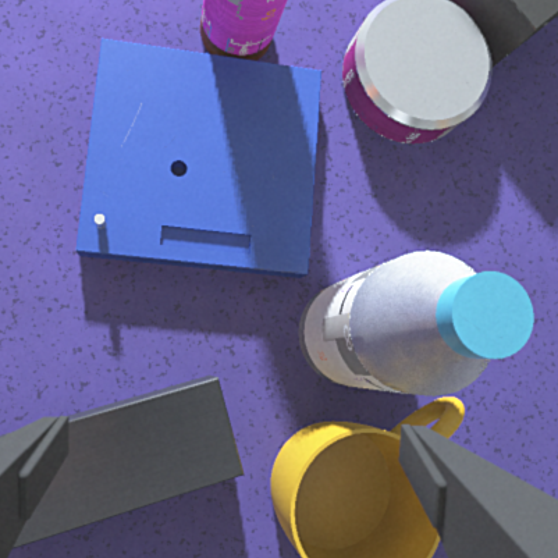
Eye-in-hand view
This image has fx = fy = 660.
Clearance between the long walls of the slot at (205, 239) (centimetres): 1.1
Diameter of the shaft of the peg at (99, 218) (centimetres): 0.5
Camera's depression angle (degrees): 77
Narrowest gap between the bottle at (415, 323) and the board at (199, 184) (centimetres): 1.3
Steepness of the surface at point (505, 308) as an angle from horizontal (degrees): 0
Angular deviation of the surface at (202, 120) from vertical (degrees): 90
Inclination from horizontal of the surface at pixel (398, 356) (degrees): 63
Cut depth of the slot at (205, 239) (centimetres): 0.4
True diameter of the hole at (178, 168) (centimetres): 1.0
